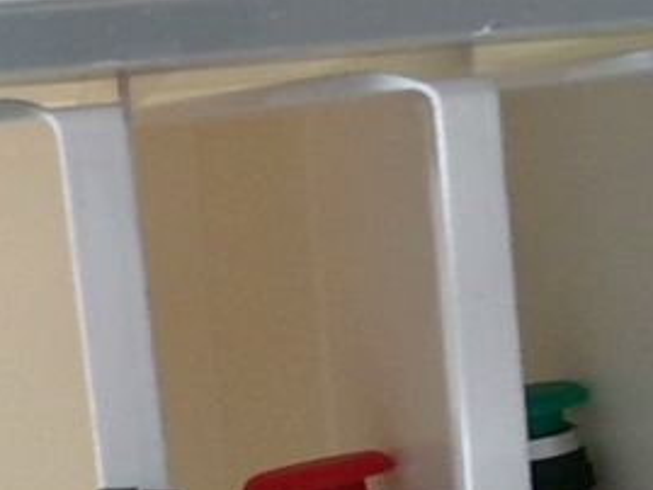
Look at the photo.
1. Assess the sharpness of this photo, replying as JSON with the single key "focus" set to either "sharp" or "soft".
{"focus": "soft"}
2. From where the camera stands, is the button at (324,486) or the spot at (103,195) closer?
The nearer to the camera, of the button at (324,486) and the spot at (103,195), is the spot at (103,195).
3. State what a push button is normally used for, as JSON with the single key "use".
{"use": "pressing to start, stop or control a machine or device"}
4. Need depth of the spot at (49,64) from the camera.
From the viewpoint of this photo, the spot at (49,64) is 14.3cm away.
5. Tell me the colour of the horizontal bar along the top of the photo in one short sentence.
The bar along the top is grey.
